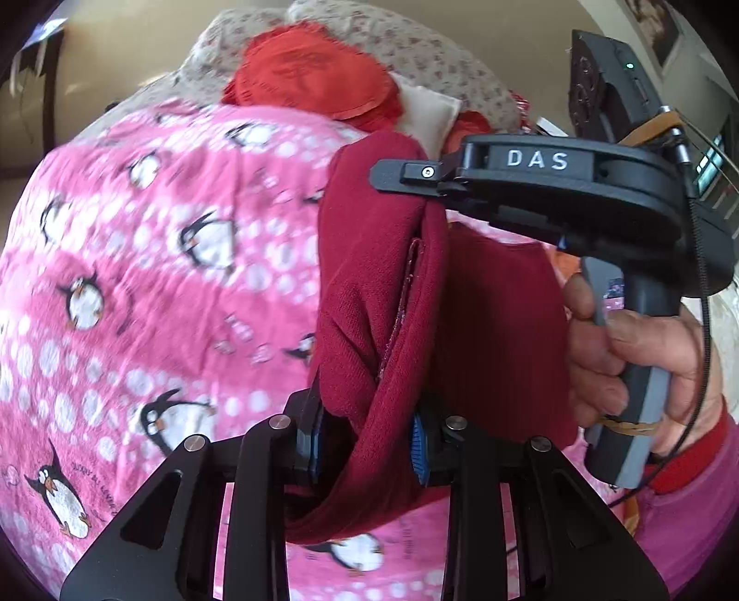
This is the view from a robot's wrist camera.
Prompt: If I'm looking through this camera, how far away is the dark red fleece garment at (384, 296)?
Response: 0.099 m

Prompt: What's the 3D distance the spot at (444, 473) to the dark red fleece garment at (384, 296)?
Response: 0.061 m

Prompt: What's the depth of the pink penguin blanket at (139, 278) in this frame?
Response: 0.166 m

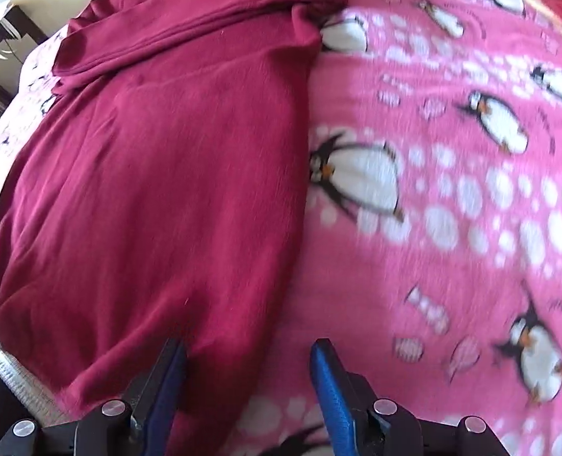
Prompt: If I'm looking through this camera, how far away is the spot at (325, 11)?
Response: 0.211 m

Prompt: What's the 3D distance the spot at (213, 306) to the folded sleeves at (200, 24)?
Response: 0.255 m

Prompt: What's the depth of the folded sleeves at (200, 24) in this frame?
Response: 0.241 m

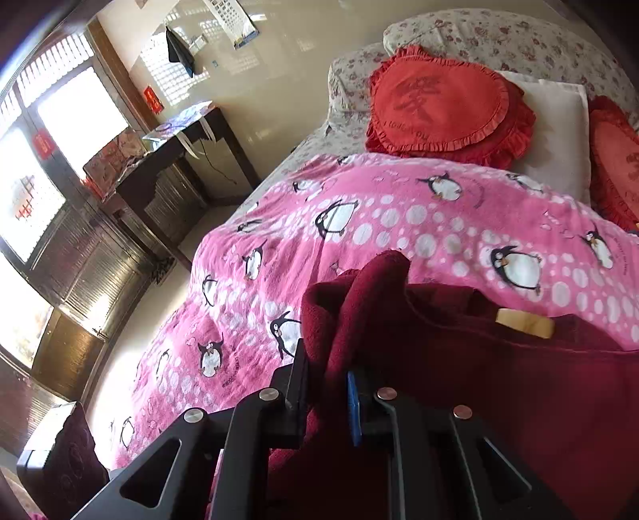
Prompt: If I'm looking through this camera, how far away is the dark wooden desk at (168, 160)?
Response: 1.081 m

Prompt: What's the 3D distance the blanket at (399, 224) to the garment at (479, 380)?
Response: 0.152 m

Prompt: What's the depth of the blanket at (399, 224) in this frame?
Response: 0.216 m

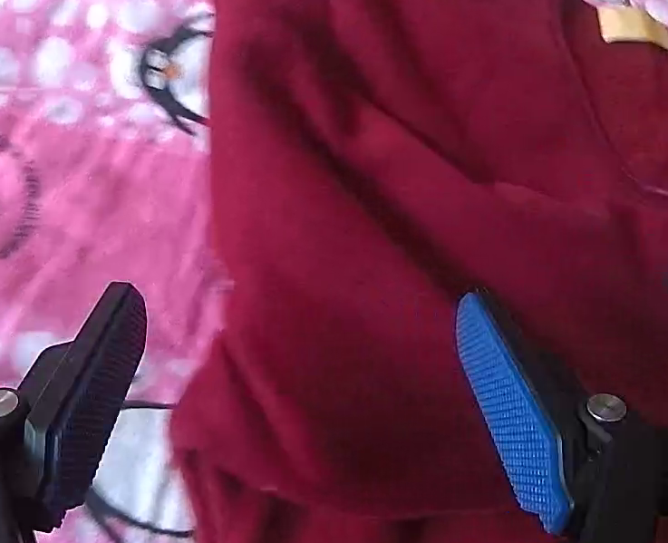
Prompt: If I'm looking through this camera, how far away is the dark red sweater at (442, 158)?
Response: 0.177 m

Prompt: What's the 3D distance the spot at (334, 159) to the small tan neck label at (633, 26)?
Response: 0.177 m

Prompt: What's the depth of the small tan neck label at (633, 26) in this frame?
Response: 0.226 m

